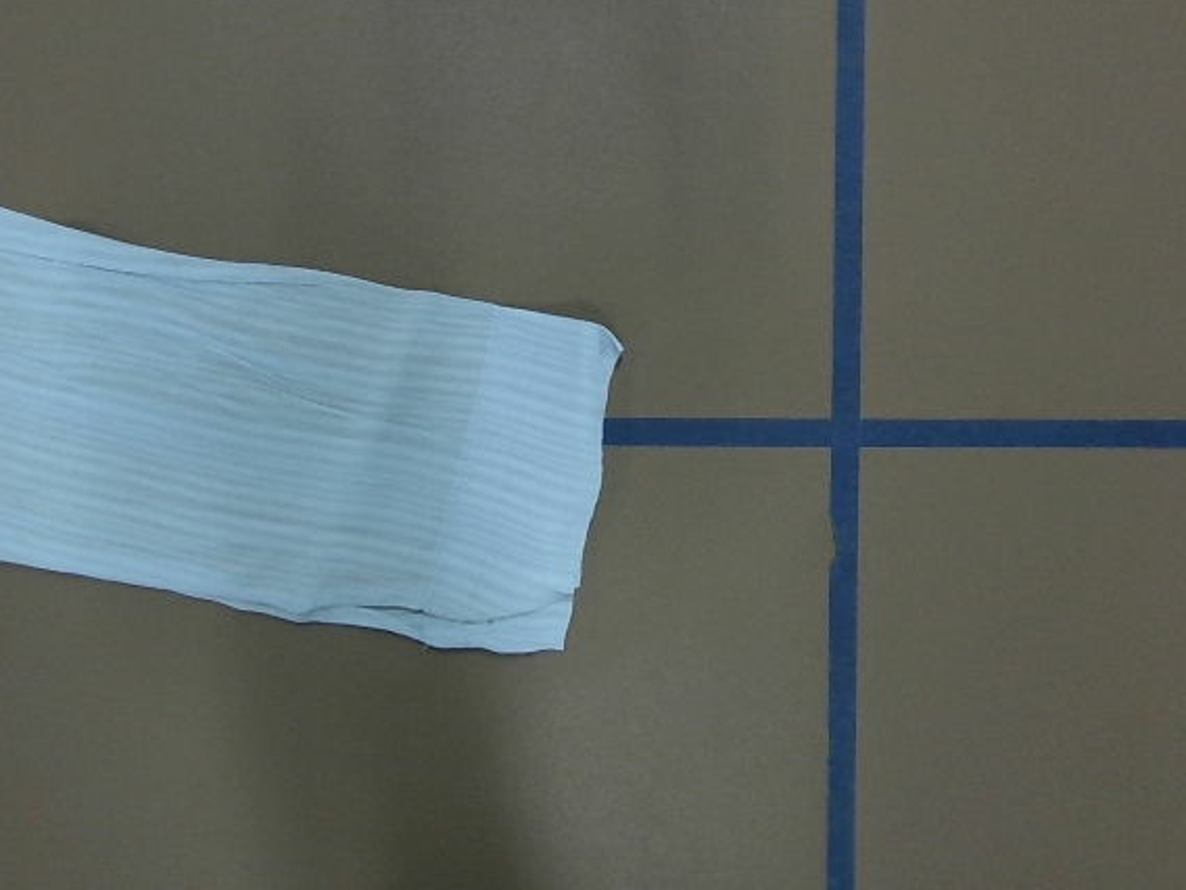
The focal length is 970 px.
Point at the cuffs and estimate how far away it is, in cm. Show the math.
Location: (266, 452)
Opposite edges: (166, 588), (236, 263)
Span in the image = sqrt((236 - 166)^2 + (588 - 263)^2) = 332 px
Actual span: about 11.8 cm
Depth = focal length * actual span / span in the image = 970 * 11.8 / 332 = 34.5 cm
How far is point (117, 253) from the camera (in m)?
0.341
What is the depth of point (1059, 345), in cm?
34.0
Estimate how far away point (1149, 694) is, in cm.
34.2
